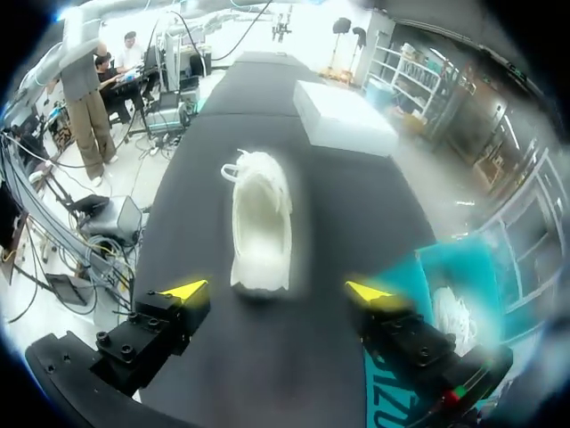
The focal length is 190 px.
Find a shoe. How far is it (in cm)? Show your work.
Location: (260, 218)
Endpoints: (231, 225), (290, 220)
Size in pixels = √((290 − 231)² + (225 − 220)²) = 59 px
Real size ≈ 8.0 cm
Distance from the camera = focal length × real size ÷ size in pixels = 190 × 8.0 ÷ 59 = 25.8 cm
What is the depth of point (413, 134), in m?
2.405
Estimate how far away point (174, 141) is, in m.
1.590
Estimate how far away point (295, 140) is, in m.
0.518
